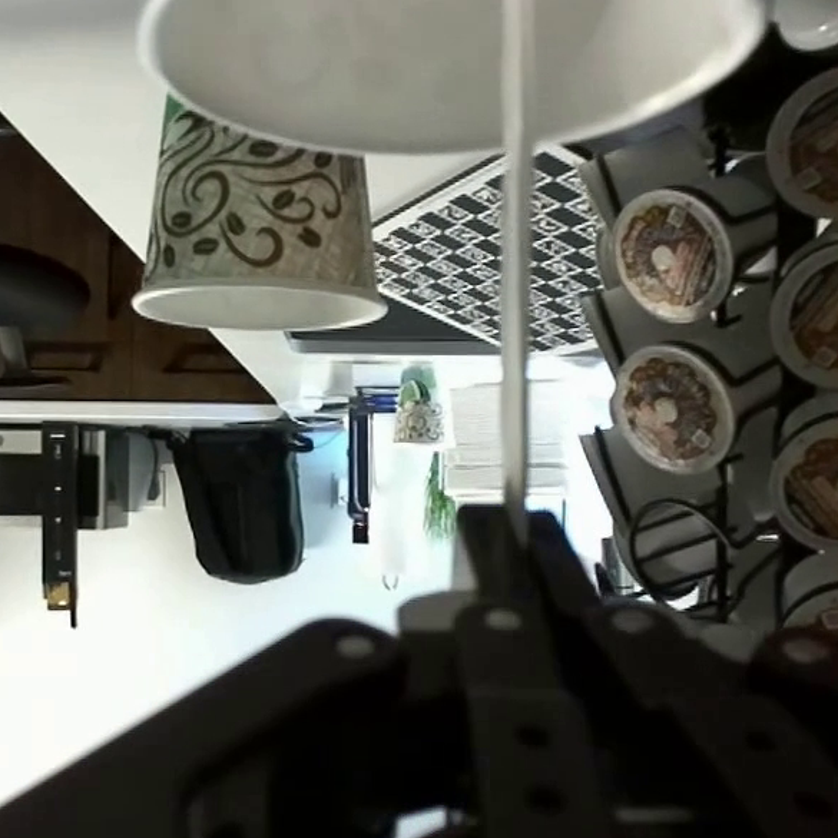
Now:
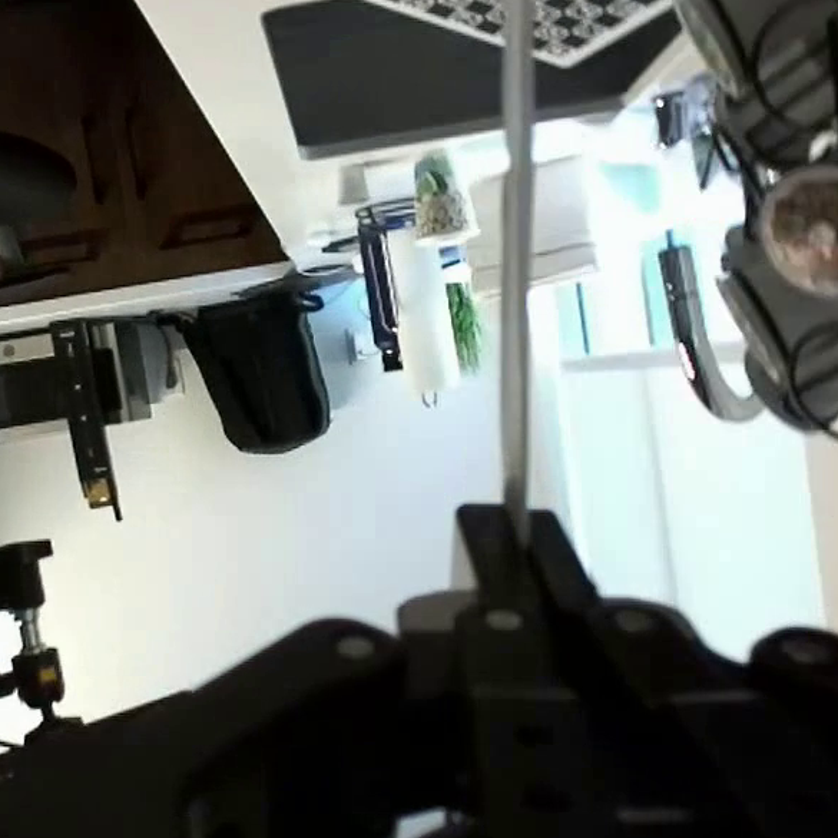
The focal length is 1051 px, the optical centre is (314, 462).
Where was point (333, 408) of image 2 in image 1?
[306, 548]
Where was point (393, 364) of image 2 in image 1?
[360, 537]
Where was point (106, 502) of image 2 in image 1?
[64, 606]
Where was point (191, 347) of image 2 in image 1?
[177, 465]
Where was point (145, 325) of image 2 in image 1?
[137, 436]
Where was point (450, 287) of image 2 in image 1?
[424, 480]
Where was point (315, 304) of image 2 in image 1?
[306, 445]
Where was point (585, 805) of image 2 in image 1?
on the gripper
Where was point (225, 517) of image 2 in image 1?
[181, 639]
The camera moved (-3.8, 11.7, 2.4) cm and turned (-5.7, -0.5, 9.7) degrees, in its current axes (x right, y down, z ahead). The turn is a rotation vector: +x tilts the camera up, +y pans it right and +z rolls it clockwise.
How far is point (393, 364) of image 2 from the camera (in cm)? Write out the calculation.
Same point in image 1: (360, 537)
Lens distortion: small
With the camera's turn undone = (360, 537) rotated by (5.7, 0.5, -9.7) degrees = (372, 423)
Parallax in y = 423 - 364 = 59 px
Pixels from centre = 423 - 462 = -39 px
Depth = (focal length · move down - pixels from centre · move ahead) / parallax = (1051 · 11.7 - (-39) · 2.4) / 59 = (12296.7 - (-93.6)) / 59 = 12390.3 / 59 = 210.0 cm
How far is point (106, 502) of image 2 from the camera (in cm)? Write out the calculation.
Same point in image 1: (64, 606)
Lens distortion: small
With the camera's turn undone = (64, 606) rotated by (5.7, 0.5, -9.7) degrees = (95, 540)
Parallax in y = 540 - 502 = 38 px
Pixels from centre = 540 - 462 = 78 px
Depth = (focal length · move down - pixels from centre · move ahead) / parallax = (1051 · 11.7 - 78 · 2.4) / 38 = (12296.7 - 187.2) / 38 = 12109.5 / 38 = 318.7 cm
